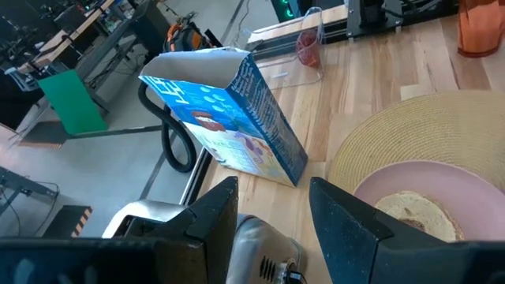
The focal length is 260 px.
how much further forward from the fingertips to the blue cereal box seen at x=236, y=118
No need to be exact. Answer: 25 cm
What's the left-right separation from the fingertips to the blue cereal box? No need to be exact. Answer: left: 4 cm
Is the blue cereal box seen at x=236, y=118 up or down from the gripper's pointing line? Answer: down
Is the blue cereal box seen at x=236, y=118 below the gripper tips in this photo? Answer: no
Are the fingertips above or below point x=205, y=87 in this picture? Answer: below
